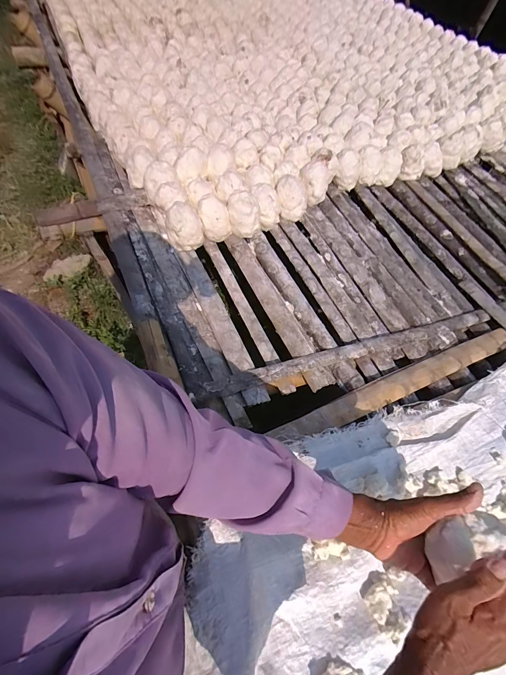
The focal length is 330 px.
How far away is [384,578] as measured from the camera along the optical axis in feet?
1.619

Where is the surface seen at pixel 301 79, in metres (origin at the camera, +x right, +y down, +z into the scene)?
(0.185, -0.979, 1.260)

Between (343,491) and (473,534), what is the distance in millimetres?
137

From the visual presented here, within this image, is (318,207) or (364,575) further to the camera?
(318,207)

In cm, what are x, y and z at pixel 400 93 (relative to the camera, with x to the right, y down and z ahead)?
(51.7, -85.2, 116.1)

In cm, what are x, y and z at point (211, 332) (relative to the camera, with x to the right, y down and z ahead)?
(-8.9, -1.0, 70.4)

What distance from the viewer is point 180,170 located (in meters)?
0.844

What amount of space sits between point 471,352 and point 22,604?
821 mm

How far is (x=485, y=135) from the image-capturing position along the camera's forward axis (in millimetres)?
1112

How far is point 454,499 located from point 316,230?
0.720 m

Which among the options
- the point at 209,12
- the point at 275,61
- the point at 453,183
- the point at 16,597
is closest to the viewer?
the point at 16,597

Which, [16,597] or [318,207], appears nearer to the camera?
[16,597]

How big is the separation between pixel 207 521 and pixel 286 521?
18.0 centimetres

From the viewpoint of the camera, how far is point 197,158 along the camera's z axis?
2.758 ft

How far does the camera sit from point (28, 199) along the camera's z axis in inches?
70.18

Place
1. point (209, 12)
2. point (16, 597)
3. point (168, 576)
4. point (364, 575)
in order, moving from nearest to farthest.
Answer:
point (16, 597), point (168, 576), point (364, 575), point (209, 12)

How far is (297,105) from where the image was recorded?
1117mm

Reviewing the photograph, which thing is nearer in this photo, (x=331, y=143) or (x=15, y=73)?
(x=331, y=143)

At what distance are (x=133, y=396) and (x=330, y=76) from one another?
1.513 meters

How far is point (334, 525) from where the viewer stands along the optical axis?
0.355m

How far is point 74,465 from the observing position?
182mm

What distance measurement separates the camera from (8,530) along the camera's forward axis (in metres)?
0.143

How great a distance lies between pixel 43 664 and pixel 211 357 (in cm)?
53.5
